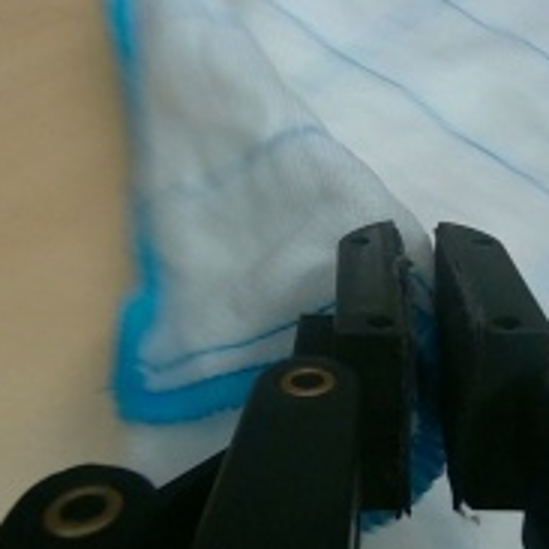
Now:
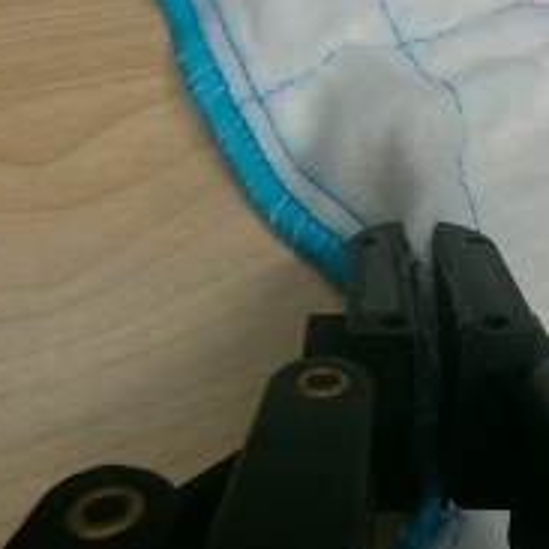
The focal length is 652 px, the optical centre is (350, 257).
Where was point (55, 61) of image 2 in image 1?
out of view
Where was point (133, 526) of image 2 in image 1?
on the gripper
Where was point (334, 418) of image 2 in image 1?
on the gripper
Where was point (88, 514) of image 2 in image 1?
on the gripper
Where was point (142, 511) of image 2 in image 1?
on the gripper
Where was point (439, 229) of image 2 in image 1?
on the gripper
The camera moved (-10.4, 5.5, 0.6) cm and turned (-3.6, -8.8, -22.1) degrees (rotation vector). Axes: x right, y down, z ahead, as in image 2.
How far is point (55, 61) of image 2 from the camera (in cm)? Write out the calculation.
Same point in image 1: out of view, so can't triangulate
Depth ≈ 12.7 cm
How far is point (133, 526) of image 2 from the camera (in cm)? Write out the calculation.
Same point in image 1: it moves with the camera, so can't triangulate
Depth ≈ 5.6 cm
